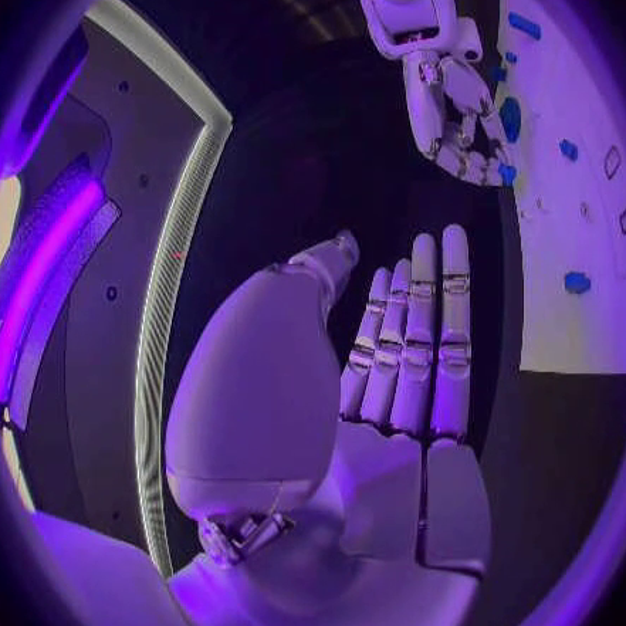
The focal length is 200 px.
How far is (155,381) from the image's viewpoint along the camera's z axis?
3.584 feet

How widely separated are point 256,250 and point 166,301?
0.837 meters

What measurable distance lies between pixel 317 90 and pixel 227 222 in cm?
86.7

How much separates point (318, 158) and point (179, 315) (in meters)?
1.165

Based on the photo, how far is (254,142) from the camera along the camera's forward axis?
42.23 inches

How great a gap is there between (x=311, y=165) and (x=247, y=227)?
405 millimetres

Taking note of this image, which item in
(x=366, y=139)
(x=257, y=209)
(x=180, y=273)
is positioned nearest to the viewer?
(x=366, y=139)

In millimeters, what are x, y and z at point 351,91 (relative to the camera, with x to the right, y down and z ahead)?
(199, -954, 760)

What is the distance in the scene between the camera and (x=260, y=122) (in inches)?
43.32

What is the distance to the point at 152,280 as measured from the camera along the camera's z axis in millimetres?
1078

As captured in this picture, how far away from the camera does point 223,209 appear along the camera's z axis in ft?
3.542

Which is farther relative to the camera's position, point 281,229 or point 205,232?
point 205,232

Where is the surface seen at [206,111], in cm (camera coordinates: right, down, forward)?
(-94.9, -140.4, 118.2)

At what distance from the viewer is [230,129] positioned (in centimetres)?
133.6

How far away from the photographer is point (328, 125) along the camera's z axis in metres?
0.794

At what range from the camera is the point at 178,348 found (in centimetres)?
109.9

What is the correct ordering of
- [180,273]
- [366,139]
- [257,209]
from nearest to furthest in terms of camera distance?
[366,139]
[257,209]
[180,273]

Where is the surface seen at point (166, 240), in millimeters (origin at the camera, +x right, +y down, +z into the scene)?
(-1054, -409, 1123)

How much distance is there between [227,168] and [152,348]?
45.77 inches

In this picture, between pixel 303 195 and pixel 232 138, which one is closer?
pixel 303 195

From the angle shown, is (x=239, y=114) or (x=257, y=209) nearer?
(x=257, y=209)

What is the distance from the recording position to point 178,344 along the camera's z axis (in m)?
1.103

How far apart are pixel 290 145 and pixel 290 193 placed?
0.292 metres
